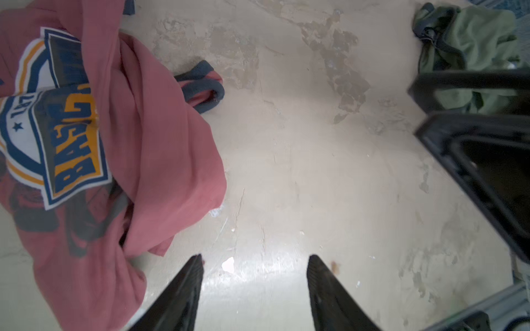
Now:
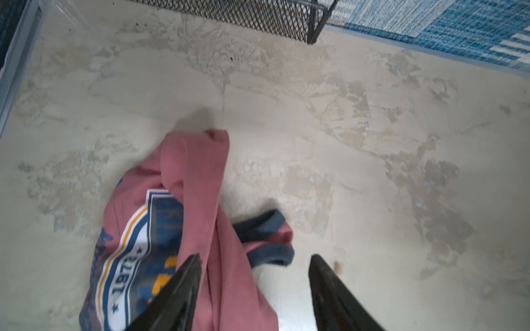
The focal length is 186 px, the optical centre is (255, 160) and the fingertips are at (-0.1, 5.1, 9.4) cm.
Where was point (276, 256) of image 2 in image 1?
[206, 87]
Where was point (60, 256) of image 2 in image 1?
out of view
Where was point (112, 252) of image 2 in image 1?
[6, 93]
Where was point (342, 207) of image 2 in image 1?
[268, 66]
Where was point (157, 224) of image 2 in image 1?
[63, 63]
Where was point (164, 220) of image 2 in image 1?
[72, 60]
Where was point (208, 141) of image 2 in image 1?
out of view
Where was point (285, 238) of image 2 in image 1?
[214, 79]
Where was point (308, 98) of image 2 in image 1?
out of view
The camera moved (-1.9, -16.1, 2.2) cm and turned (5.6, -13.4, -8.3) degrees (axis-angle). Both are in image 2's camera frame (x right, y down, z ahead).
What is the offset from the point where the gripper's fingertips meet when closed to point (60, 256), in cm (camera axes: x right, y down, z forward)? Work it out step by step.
Same point in image 1: out of view, so can't triangulate
Depth by eye ≈ 21.6 cm
Right of the camera ≈ -22.7 cm
Down from the camera ≈ 10.6 cm
Offset = (right, down, depth) - fingertips = (-22.7, 10.6, 21.6) - (-0.1, 5.1, 9.4) = (-22.6, 5.5, 12.2) cm
Between the fingers? no
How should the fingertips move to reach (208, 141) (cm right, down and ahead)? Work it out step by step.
Same point in image 1: out of view, so can't triangulate
Depth by eye ≈ 19.7 cm
Right of the camera = (x - centre x) · depth / focal length = (208 - 255) · 19.7 / 186 = -5.0 cm
Down from the camera = (y - centre y) · depth / focal length = (141 - 160) · 19.7 / 186 = -2.0 cm
Offset = (right, down, depth) - fingertips = (-5.0, -2.0, 19.7) - (-0.1, 5.1, 9.4) = (-4.9, -7.1, 10.3) cm
Between the fingers? no
